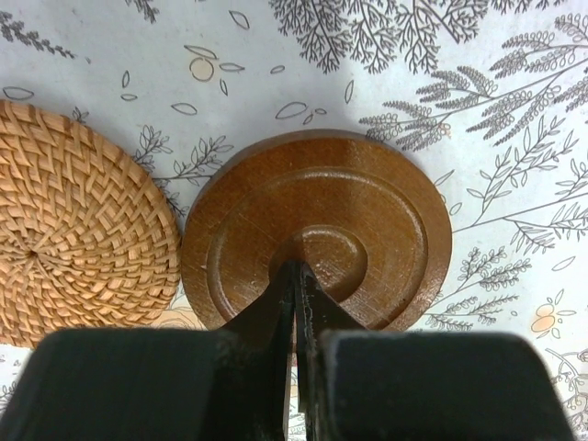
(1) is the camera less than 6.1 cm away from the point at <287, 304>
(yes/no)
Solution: no
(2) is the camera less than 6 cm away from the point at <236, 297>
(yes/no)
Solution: no
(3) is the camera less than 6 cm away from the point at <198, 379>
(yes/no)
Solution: yes
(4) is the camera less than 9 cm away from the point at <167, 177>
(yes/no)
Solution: no
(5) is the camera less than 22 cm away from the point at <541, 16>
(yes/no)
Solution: yes
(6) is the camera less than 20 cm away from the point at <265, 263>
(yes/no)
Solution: yes
